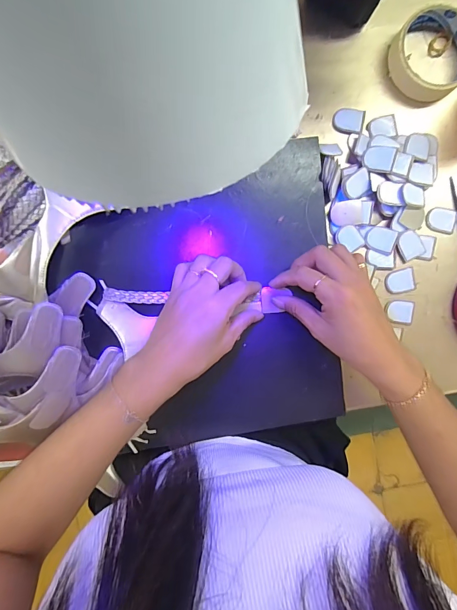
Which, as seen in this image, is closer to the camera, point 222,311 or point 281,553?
point 281,553

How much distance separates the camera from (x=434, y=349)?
405 millimetres

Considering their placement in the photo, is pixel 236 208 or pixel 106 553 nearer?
pixel 106 553

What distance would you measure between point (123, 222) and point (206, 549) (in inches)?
11.39

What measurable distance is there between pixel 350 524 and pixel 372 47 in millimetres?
458

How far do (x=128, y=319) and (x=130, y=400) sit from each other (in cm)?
9.2

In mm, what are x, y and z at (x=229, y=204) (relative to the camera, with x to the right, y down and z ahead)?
(1, -104, 361)

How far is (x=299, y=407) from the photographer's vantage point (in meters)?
0.378

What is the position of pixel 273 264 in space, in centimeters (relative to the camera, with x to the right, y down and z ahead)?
(4.9, -4.4, 37.6)

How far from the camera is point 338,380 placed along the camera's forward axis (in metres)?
0.378

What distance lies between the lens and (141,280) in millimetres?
371

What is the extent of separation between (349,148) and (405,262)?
0.142m

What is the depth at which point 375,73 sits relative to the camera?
1.265ft

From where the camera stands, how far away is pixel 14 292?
34.6cm

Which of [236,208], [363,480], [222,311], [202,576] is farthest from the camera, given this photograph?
[363,480]

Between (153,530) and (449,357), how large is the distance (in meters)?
0.372

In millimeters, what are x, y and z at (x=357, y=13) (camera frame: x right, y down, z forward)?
(130, -294, 354)

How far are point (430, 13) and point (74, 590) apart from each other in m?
0.575

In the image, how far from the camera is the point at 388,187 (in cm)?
37.2

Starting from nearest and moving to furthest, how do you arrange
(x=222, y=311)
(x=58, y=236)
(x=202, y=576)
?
(x=202, y=576) → (x=222, y=311) → (x=58, y=236)

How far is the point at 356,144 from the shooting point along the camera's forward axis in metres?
0.379

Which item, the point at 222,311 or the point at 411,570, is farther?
the point at 222,311

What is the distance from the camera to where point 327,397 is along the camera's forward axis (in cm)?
37.9
